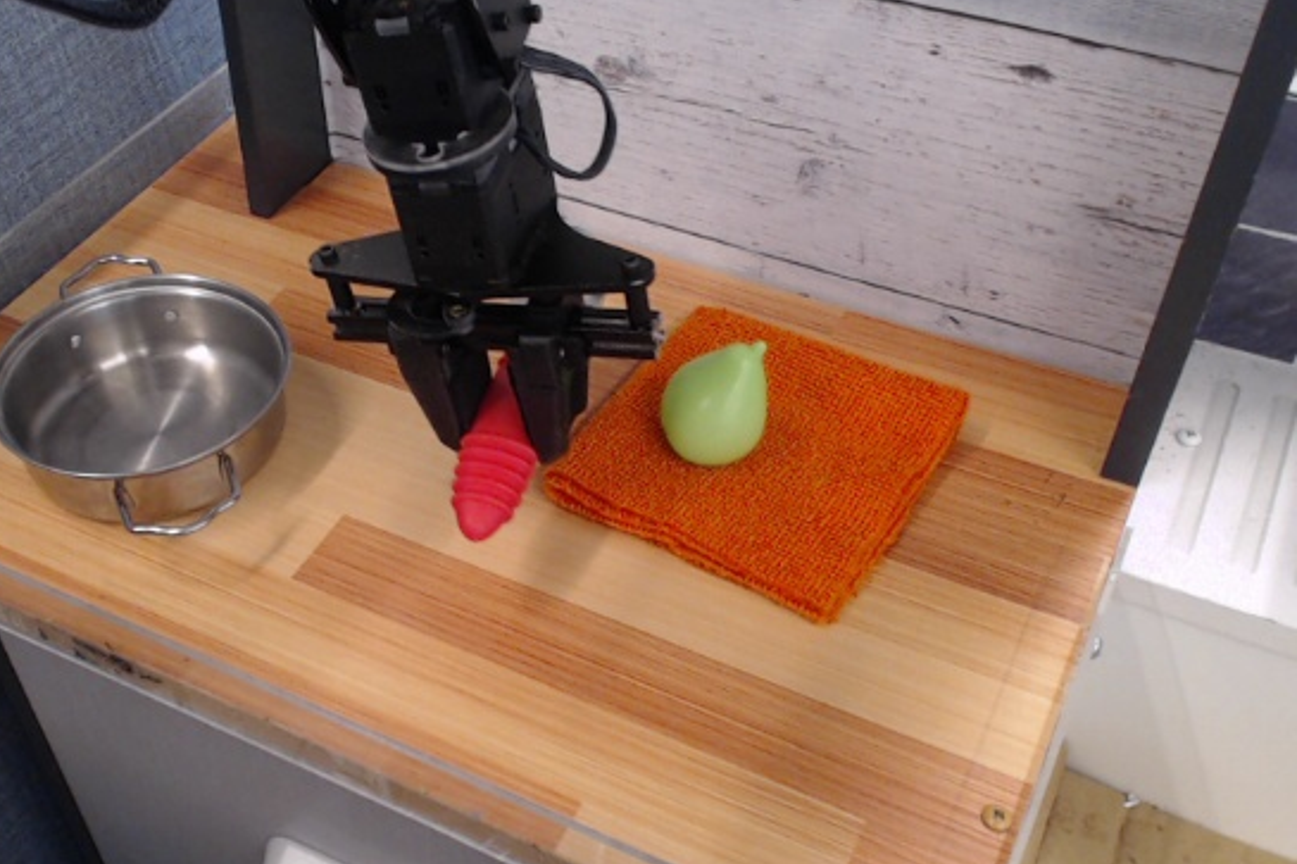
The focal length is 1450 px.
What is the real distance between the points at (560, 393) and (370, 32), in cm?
11.5
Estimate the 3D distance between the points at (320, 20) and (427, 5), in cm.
2.6
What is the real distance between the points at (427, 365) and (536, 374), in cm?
3.4
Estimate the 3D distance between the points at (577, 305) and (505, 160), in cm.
4.9
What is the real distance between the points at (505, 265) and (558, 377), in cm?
3.7
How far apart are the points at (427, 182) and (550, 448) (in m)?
0.100
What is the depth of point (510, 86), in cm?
38.2
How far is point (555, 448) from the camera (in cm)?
42.9
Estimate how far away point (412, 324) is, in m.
0.412
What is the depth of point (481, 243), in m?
0.382
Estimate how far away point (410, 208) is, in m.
0.381
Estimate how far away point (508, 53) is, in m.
0.355
